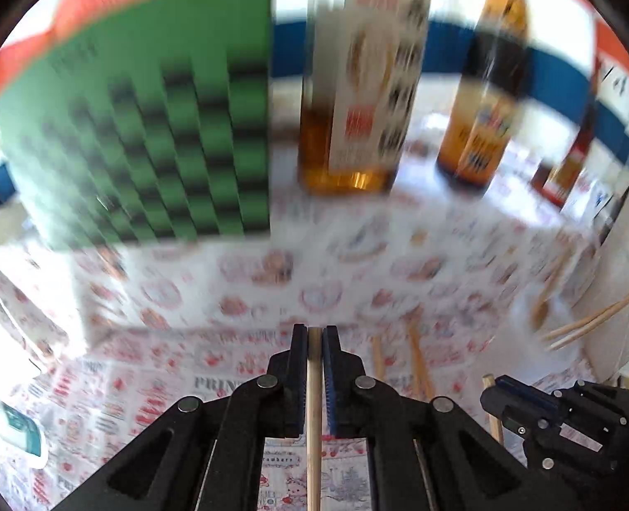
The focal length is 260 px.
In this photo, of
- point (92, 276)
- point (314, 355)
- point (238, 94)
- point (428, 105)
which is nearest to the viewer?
point (238, 94)

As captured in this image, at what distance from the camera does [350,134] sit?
0.128 metres

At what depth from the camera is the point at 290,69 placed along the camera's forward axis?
0.155m

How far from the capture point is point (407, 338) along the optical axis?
0.253m

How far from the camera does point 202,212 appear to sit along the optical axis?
11.2cm

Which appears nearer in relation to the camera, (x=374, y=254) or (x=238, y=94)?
(x=238, y=94)

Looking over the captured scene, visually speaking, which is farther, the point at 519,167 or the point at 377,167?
the point at 519,167

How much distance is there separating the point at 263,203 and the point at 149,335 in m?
0.208

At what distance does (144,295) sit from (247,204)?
132mm

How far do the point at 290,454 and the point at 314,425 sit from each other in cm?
10.2

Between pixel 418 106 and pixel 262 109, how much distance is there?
0.552ft

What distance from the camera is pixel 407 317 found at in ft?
0.835

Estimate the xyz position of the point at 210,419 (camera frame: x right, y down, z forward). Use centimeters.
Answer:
(-3.3, 5.2, 6.4)

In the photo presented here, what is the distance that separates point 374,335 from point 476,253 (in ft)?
0.435

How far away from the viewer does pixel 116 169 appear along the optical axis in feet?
0.275

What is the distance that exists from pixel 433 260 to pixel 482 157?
102 millimetres

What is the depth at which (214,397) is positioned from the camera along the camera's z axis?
0.191 meters

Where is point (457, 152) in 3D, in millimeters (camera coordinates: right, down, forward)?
(125, -92, 185)

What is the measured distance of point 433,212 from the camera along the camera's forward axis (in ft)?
0.546

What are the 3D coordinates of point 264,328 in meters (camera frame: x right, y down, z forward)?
(-0.044, 0.065, 0.216)

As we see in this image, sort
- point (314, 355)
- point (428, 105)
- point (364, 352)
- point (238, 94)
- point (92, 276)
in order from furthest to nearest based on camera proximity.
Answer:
point (364, 352) → point (428, 105) → point (92, 276) → point (314, 355) → point (238, 94)

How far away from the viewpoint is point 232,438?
5.3 centimetres

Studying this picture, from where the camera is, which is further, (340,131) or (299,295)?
(299,295)
